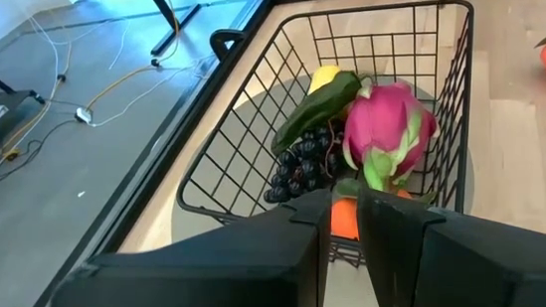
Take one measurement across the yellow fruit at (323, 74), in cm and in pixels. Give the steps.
Actual size ≈ 4.2 cm
Edges: (311, 82), (338, 66)
Size in the image = √((338 − 311)² + (82 − 66)²) = 31 px
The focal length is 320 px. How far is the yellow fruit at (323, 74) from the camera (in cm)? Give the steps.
Depth = focal length × actual size / size in the image = 320 × 4.2 / 31 = 43.4 cm
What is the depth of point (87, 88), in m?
2.53
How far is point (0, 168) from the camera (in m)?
2.14
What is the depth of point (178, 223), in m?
0.43
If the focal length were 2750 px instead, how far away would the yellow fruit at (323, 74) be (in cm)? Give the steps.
Depth = focal length × actual size / size in the image = 2750 × 4.2 / 31 = 372.6 cm
